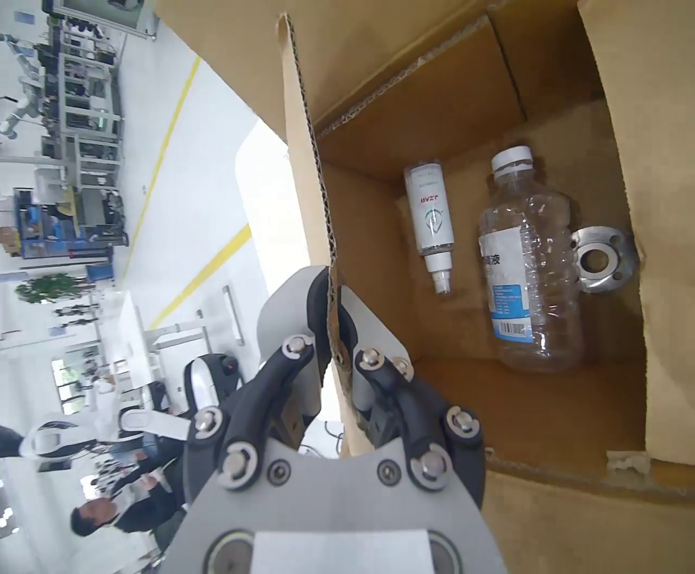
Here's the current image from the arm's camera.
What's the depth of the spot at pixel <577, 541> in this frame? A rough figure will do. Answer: about 0.11 metres
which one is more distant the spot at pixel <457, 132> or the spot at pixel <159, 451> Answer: the spot at pixel <159, 451>
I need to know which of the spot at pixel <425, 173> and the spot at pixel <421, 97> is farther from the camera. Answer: the spot at pixel <425, 173>
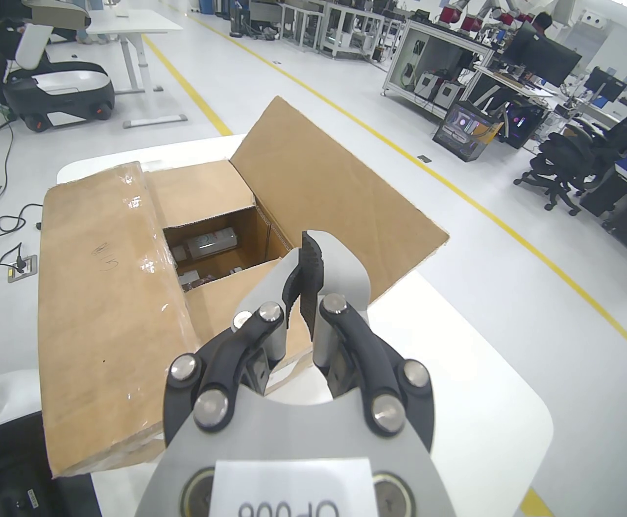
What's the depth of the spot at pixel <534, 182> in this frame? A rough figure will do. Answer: about 2.14 metres
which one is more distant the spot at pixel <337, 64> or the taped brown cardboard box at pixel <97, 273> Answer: the spot at pixel <337, 64>
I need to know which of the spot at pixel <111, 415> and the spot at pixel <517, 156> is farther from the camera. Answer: the spot at pixel <517, 156>
